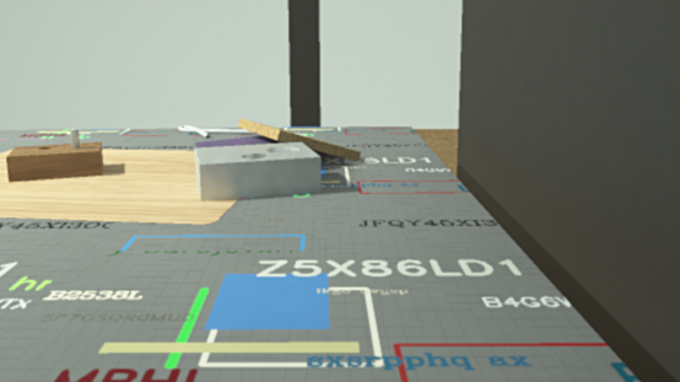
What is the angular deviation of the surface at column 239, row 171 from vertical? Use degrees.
0
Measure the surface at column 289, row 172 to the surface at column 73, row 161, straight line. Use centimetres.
24.7
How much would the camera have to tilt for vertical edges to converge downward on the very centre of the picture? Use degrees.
75
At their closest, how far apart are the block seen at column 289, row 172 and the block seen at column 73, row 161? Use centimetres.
11.1
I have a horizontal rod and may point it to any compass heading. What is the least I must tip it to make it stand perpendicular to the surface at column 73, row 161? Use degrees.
0
